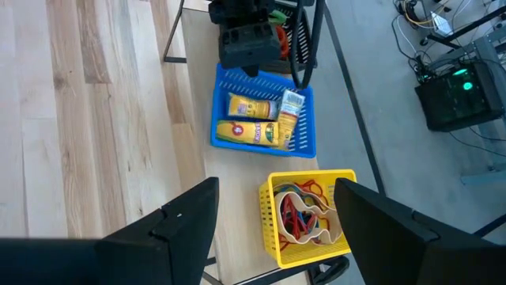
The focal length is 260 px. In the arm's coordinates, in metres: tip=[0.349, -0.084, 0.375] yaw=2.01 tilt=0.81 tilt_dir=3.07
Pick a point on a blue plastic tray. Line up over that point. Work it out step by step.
Blue plastic tray: at (264, 87)
Spot straight below the gripper: (157, 219)
Offset right in the image ≈ 0.104 m
Offset up in the image ≈ 0.180 m
Image right, in the arm's axes = (cos(yaw), sin(yaw)) = (cos(2.01), sin(2.01)) = (-0.425, 0.905)
Image up, in the arm's axes = (-sin(yaw), cos(yaw)) = (-0.905, -0.425)
Move = offset right * image right + offset up * image up = 0.104 * (-0.425, 0.905) + 0.180 * (-0.905, -0.425) = (-0.207, 0.018) m
Goal = tip + move = (0.349, -0.084) + (-0.207, 0.018) = (0.142, -0.066) m
Length of the move = sqrt((-0.207)^2 + 0.018^2) = 0.208 m
Lined up to begin with (within 0.02 m)? 0.208 >= 0.02, so no
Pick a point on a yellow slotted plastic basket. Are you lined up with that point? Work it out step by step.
Yellow slotted plastic basket: at (299, 254)
Spot straight below the gripper: (157, 219)
Offset right in the image ≈ 0.156 m
Offset up in the image ≈ -0.048 m
Image right, in the arm's axes = (cos(yaw), sin(yaw)) = (cos(2.01), sin(2.01)) = (-0.425, 0.905)
Image up, in the arm's axes = (-sin(yaw), cos(yaw)) = (-0.905, -0.425)
Move = offset right * image right + offset up * image up = 0.156 * (-0.425, 0.905) + (-0.048) * (-0.905, -0.425) = (-0.023, 0.162) m
Goal = tip + move = (0.349, -0.084) + (-0.023, 0.162) = (0.326, 0.078) m
Length of the move = sqrt((-0.023)^2 + 0.162^2) = 0.164 m
Lined up (within 0.02 m)? 0.164 >= 0.02, so no
